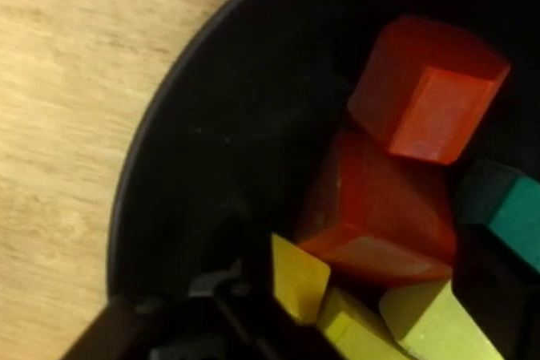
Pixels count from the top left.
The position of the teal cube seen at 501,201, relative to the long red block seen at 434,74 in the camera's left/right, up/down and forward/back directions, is 2.6 centimeters to the right, 3.1 centimeters down and 2.4 centimeters forward.
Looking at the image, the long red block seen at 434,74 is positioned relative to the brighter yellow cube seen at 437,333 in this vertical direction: up.
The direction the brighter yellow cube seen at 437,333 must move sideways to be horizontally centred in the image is left.
